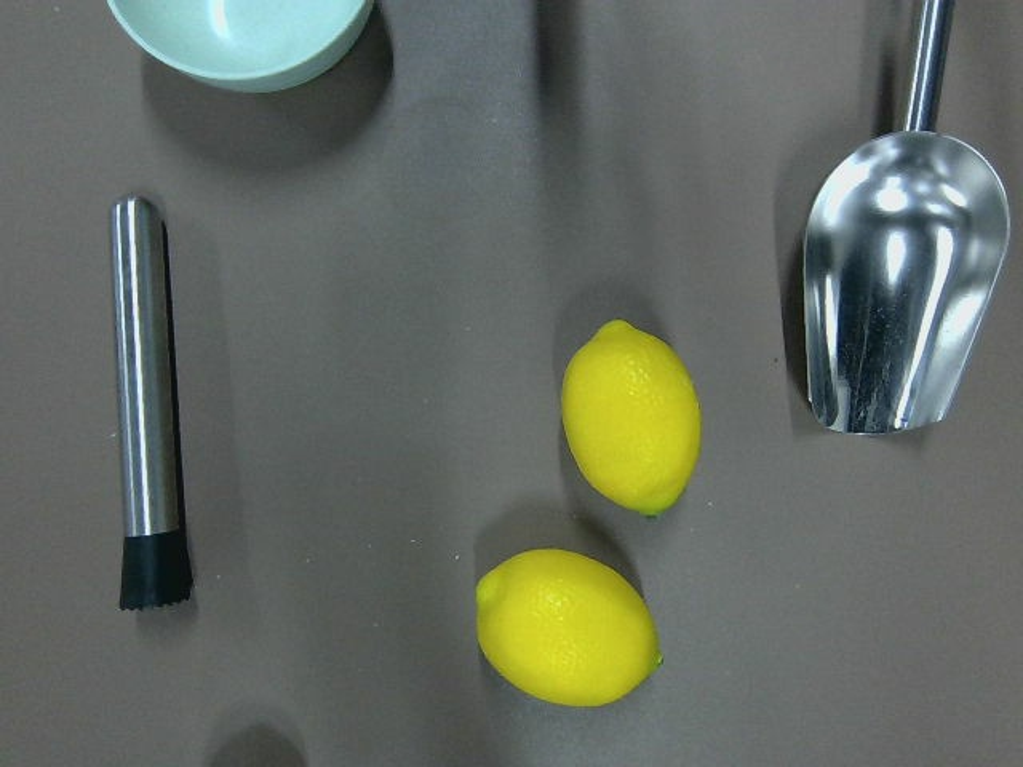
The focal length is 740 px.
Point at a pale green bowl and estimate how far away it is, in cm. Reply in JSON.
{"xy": [258, 47], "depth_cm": 39.3}
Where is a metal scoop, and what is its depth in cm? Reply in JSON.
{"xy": [907, 227], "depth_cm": 36.5}
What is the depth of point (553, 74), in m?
0.40
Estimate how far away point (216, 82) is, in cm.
35.2
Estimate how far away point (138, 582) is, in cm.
35.6
